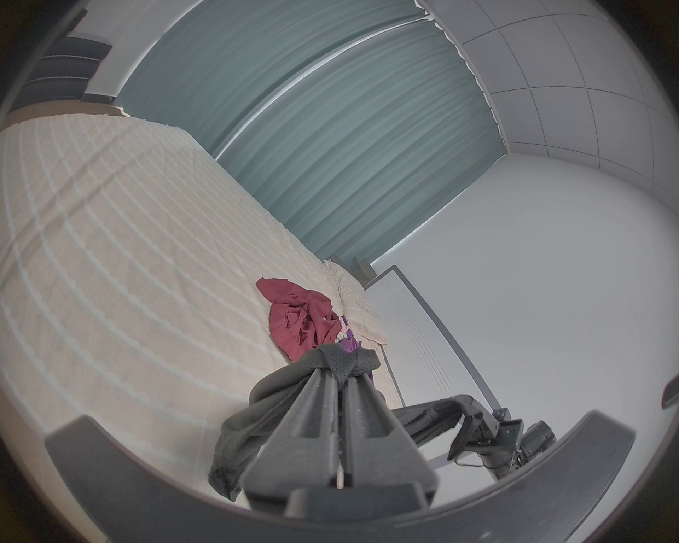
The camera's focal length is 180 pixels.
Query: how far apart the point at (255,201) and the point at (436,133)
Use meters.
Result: 1.75 m
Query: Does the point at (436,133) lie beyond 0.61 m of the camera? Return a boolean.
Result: true
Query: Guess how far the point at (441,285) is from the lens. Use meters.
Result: 1.23 m
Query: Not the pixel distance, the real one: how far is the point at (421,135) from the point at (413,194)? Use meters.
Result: 0.57 m
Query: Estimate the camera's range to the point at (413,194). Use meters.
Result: 1.67 m
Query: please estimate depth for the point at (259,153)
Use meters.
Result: 1.29 m
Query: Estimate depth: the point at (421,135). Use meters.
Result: 1.38 m
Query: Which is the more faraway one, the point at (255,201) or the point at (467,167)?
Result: the point at (467,167)
